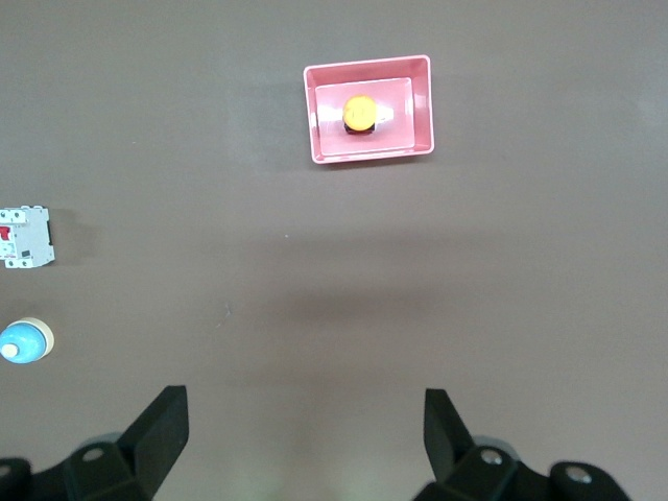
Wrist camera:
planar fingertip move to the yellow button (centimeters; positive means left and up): [-4.1, 18.9]
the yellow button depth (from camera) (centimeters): 45.7
